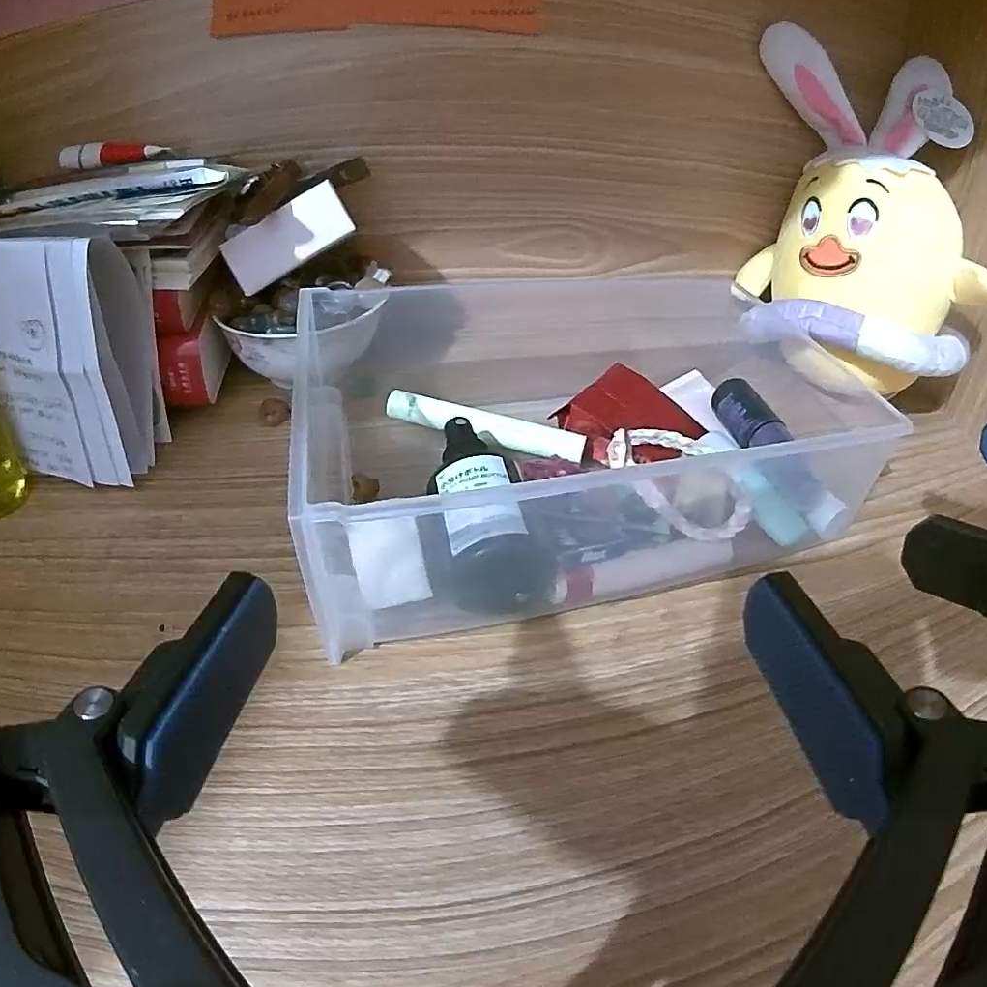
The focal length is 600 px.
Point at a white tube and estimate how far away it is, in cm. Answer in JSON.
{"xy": [519, 436], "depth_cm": 29.7}
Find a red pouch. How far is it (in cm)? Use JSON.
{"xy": [621, 401], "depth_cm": 30.4}
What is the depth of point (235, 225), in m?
0.29
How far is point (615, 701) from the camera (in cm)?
19.4
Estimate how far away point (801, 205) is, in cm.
37.0
